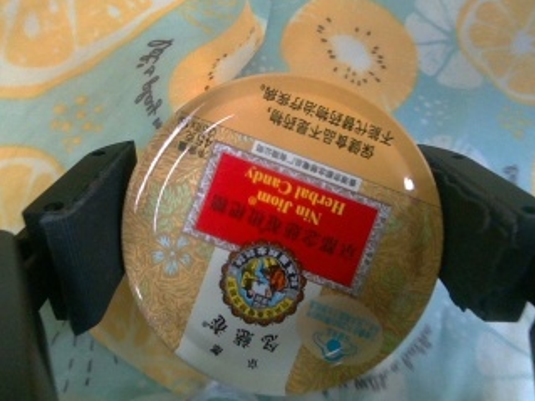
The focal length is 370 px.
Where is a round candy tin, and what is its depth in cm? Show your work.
Position in the image: (284, 229)
Endpoints: (131, 184), (434, 285)
Size in the image = √((434 - 131)² + (285 - 184)²) = 319 px
Real size ≈ 6.5 cm
Distance = focal length · real size / size in the image = 370 · 6.5 / 319 = 7.5 cm
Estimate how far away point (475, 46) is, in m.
0.13
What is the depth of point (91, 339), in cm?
9.9
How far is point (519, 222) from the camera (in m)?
0.06
